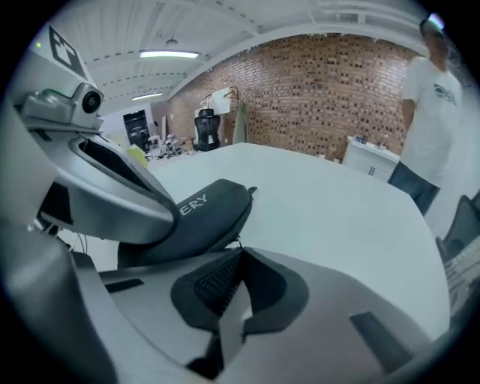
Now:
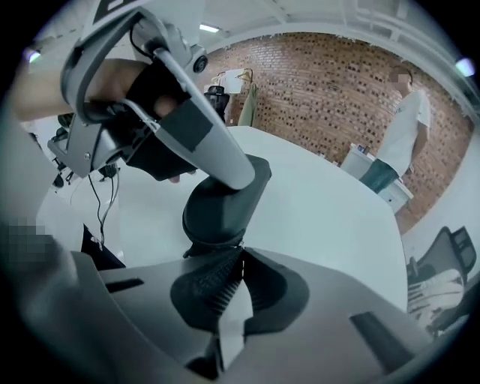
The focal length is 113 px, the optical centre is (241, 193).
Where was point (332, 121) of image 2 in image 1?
[324, 119]
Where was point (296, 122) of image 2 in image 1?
[289, 129]
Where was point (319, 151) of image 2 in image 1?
[317, 152]
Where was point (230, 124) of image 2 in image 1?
[225, 144]
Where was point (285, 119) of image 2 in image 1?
[277, 128]
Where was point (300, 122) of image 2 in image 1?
[293, 128]
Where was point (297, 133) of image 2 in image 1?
[292, 140]
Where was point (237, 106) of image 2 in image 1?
[229, 125]
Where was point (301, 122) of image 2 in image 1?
[294, 127]
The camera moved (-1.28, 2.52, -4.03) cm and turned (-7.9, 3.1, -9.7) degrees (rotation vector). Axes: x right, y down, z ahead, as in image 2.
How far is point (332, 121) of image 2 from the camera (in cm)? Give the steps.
In image 1: (324, 119)
Lens distortion: too large to triangulate
Estimated depth ≈ 124.0 cm
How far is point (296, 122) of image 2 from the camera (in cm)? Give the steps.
In image 1: (289, 129)
Lens distortion: too large to triangulate
Estimated depth ≈ 164.3 cm
